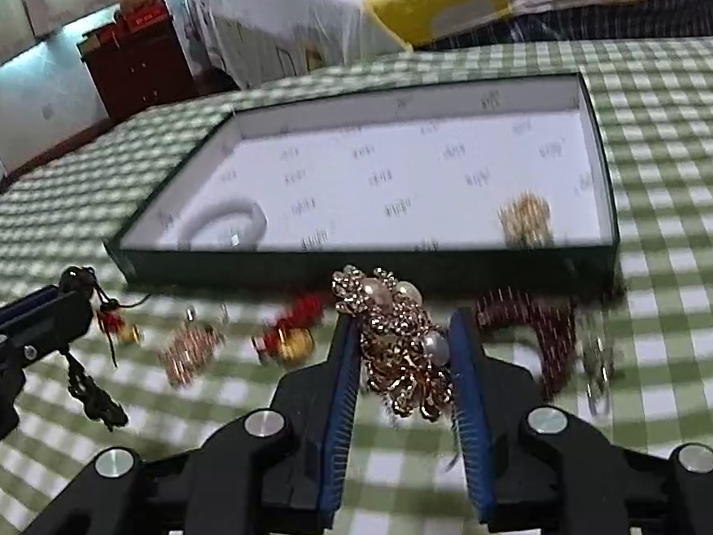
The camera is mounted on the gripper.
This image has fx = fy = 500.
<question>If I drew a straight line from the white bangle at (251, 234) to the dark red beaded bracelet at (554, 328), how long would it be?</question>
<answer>21.3 cm</answer>
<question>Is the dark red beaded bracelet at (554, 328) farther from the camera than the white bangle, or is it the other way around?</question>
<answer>the white bangle</answer>
